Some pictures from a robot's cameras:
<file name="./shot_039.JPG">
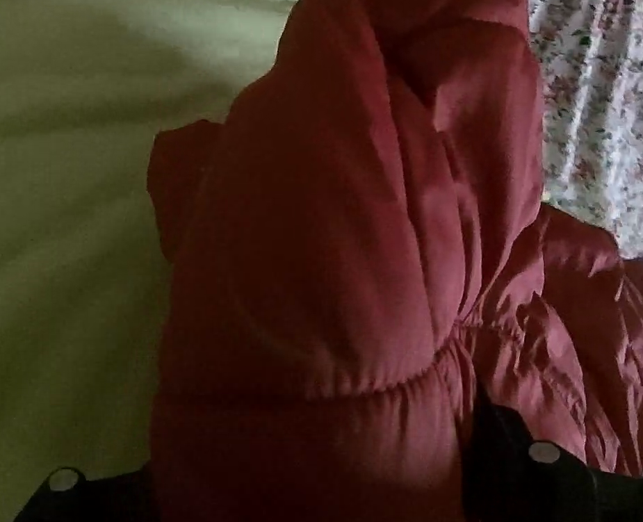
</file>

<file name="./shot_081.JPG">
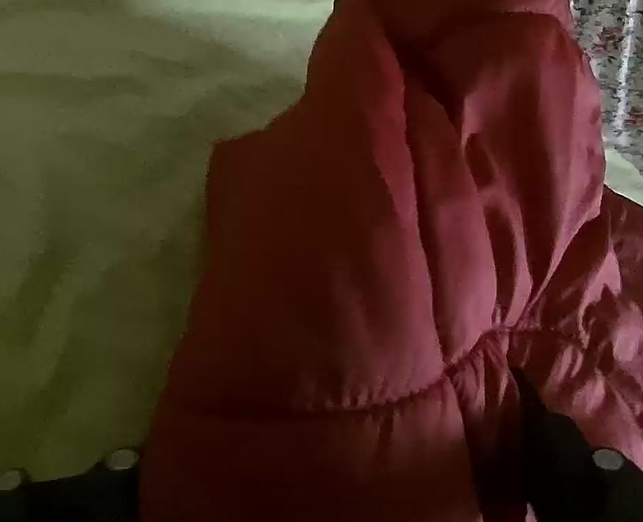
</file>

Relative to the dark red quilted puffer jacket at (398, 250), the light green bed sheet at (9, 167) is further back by 0.06 metres.
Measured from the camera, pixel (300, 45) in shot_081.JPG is 0.28 metres away.
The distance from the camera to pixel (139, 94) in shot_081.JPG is 0.20 metres.
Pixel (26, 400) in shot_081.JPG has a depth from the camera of 0.12 metres.
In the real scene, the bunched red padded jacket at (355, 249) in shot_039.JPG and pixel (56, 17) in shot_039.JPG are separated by 0.26 metres, point to point.
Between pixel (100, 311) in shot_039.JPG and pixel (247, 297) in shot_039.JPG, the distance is 0.13 metres.
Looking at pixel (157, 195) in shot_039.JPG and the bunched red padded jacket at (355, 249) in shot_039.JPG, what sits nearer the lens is the bunched red padded jacket at (355, 249) in shot_039.JPG.
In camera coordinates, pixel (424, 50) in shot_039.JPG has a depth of 0.09 metres.
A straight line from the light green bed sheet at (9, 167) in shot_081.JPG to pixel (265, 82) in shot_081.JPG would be 0.16 metres long.
